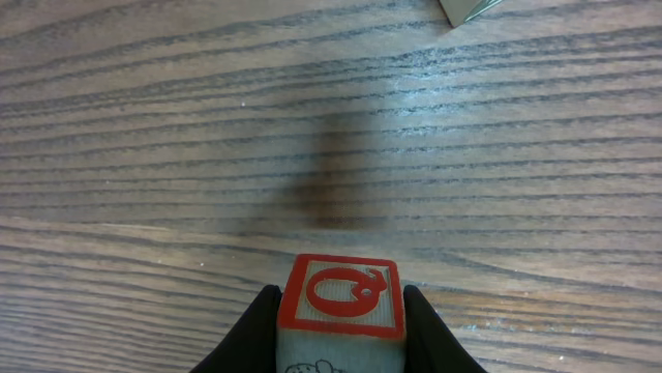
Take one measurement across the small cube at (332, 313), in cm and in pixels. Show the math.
Actual size ≈ 2.8 cm
Edge pixels: (279, 313), (403, 313)
Size in pixels = 403 - 279 = 124 px
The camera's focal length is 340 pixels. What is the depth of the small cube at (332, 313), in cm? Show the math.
Distance = focal length * actual size / size in pixels = 340 * 2.8 / 124 = 7.7 cm
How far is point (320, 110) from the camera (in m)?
0.135
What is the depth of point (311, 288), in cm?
8.3
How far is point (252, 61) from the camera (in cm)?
13.4
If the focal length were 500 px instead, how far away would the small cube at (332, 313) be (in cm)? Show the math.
Distance = focal length * actual size / size in pixels = 500 * 2.8 / 124 = 11.3 cm
